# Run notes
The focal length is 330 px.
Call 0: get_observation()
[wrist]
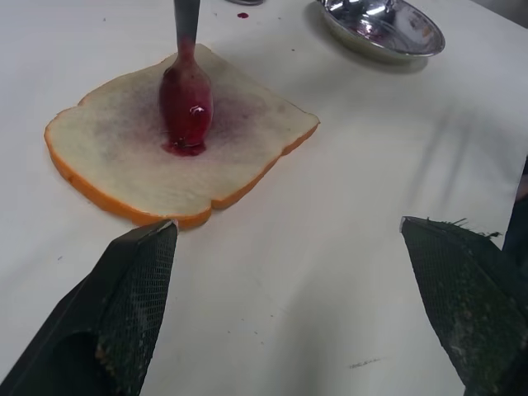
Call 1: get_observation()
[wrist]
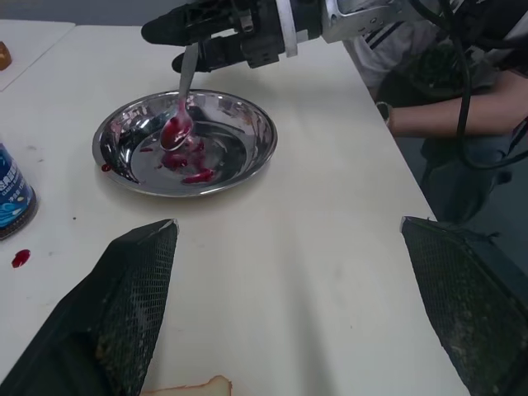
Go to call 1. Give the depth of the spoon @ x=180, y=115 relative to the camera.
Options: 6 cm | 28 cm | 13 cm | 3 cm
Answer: 28 cm
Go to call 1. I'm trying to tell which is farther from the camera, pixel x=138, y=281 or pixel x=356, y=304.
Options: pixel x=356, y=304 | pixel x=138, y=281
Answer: pixel x=356, y=304
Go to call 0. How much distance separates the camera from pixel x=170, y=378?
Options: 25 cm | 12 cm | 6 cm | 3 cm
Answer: 12 cm
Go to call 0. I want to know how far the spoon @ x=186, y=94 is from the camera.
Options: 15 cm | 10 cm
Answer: 15 cm
